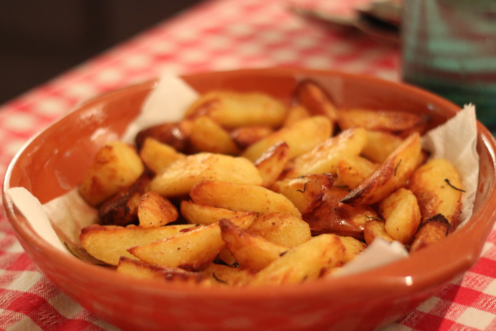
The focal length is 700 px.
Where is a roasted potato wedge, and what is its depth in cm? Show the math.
Position in the image: (203, 171)
Edge pixels: (152, 180), (256, 167)
Apparent span = √((256 − 152)² + (180 − 167)²) = 105 px
Actual span ≈ 5.9 cm
Depth = focal length × actual span ÷ apparent span = 700 × 5.9 ÷ 105 = 39.3 cm
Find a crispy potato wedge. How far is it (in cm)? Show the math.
Position in the image: (188, 246)
Edge pixels: (140, 259), (254, 218)
Apparent span = √((254 − 140)² + (259 − 218)²) = 121 px
Actual span ≈ 6.0 cm
Depth = focal length × actual span ÷ apparent span = 700 × 6.0 ÷ 121 = 34.7 cm
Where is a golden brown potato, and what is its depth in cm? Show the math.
Position in the image: (122, 239)
Edge pixels: (83, 245), (193, 225)
Apparent span = √((193 − 83)² + (245 − 225)²) = 112 px
Actual span ≈ 5.8 cm
Depth = focal length × actual span ÷ apparent span = 700 × 5.8 ÷ 112 = 36.2 cm
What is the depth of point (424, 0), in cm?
48.5
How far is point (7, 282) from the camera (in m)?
0.392
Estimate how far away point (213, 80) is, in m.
0.515
